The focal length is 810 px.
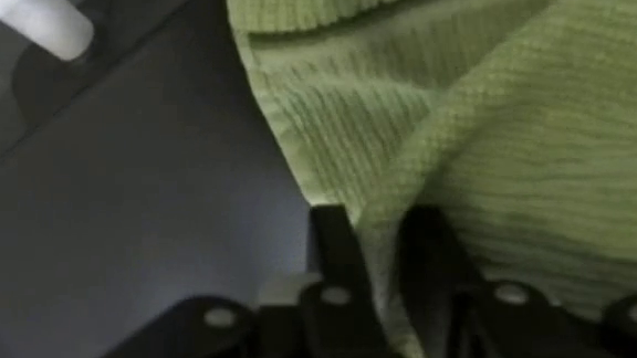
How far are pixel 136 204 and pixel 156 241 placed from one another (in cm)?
1.4

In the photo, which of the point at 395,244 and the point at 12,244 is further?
the point at 12,244

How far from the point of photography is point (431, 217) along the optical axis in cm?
16.2

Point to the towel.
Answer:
(583,90)

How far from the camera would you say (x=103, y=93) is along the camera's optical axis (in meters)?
0.187

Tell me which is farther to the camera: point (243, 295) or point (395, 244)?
point (243, 295)

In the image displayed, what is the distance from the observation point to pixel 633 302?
13.2 cm

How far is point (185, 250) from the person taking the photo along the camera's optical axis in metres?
0.223

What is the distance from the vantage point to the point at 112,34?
0.190 meters

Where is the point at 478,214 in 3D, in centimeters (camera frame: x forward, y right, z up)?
(16.1, 3.1, -0.7)

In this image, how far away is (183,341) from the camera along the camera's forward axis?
0.112 meters

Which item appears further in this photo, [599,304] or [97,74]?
[97,74]

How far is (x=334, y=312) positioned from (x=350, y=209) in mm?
57

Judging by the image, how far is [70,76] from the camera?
0.192m

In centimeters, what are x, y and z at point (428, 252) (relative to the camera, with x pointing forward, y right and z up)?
(15.6, 2.0, -1.4)

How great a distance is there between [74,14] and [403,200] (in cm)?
9.0

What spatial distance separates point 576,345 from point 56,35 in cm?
13.2

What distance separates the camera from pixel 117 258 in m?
0.217
